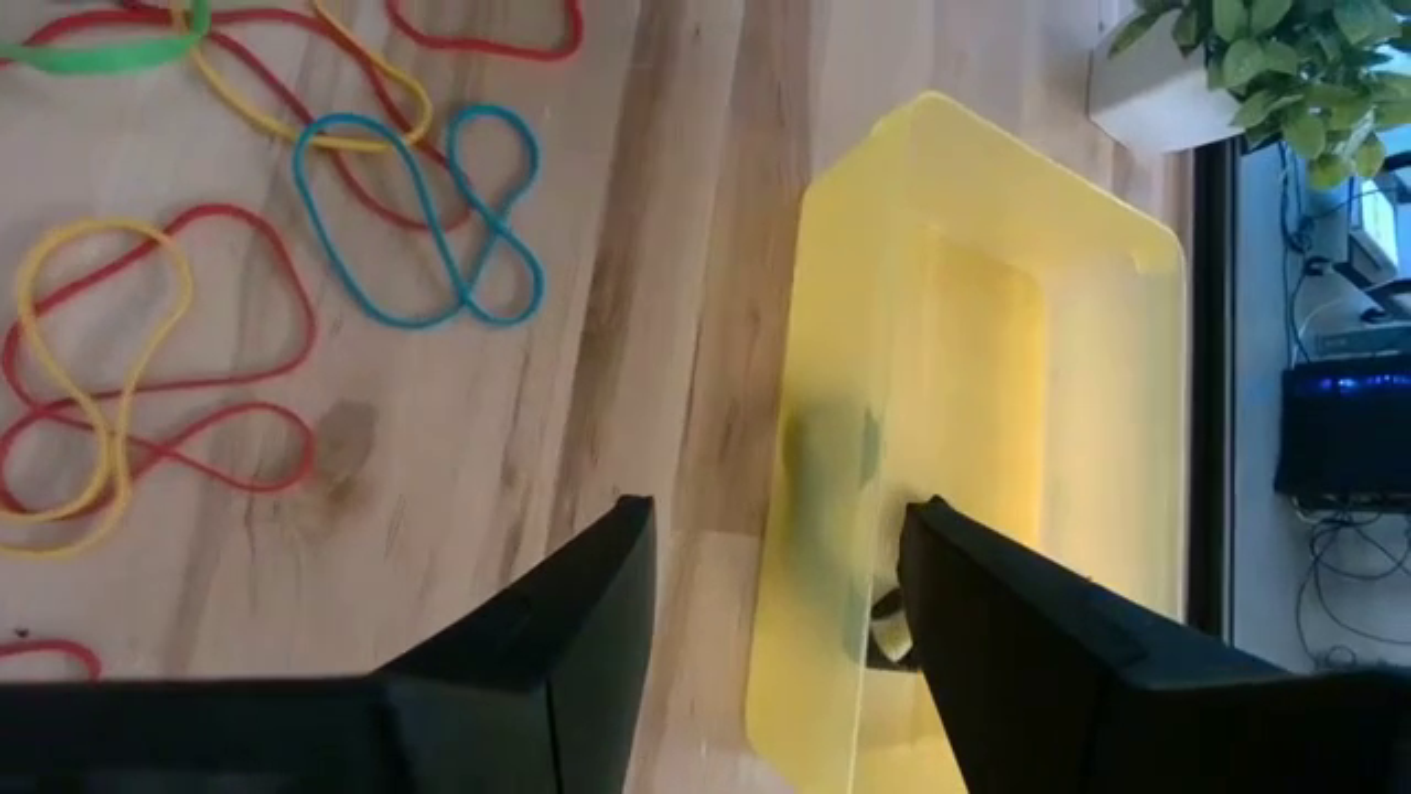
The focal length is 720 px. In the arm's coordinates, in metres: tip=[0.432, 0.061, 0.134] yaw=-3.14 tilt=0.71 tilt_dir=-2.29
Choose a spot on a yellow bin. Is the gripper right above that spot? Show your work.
Yellow bin: pixel (986, 367)
Spot straight below the gripper: (536, 511)
Error right in the image ≈ 0.221 m
Error up in the image ≈ 0.071 m
Image right, in the arm's axes = (cos(yaw), sin(yaw)) = (cos(-3.14), sin(-3.14)) = (-1.000, -0.002)
Image up, in the arm's axes = (-sin(yaw), cos(yaw)) = (0.002, -1.000)
Move = error right × image right + error up × image up = 0.221 × (-1.000, -0.002) + 0.071 × (0.002, -1.000) = (-0.221, -0.071) m
Goal = tip + move = (0.432, 0.061) + (-0.221, -0.071) = (0.211, -0.010) m
Distance to move = √((-0.221)² + (-0.071)²) = 0.232 m
Lined up (within 0.02 m)? 0.232 ≥ 0.02, so no
